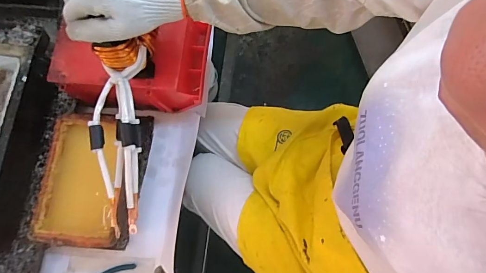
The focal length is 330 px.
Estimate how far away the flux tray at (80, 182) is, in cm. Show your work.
Opposite edges: (107, 117), (76, 246)
Physical size: about 22.6 cm
Size in the image = sqrt((107 - 76)^2 + (246 - 117)^2) = 133 px
Distance = focal length * physical size / size in the image = 330 * 22.6 / 133 = 56.1 cm
